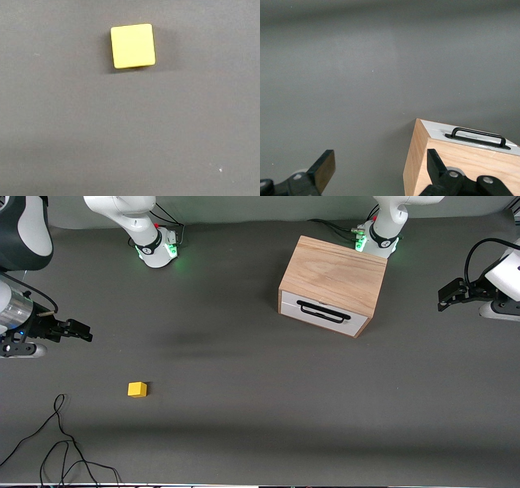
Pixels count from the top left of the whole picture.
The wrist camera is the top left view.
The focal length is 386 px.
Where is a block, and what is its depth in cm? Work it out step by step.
Location: (133, 46)
Endpoints: (131, 25), (134, 69)
Size in pixels = sqrt((134 - 131)^2 + (69 - 25)^2) = 44 px
Actual size: about 5.2 cm
Depth = focal length * actual size / size in pixels = 386 * 5.2 / 44 = 45.6 cm
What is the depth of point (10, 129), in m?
0.536
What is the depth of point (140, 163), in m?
0.543
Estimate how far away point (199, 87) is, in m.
0.524
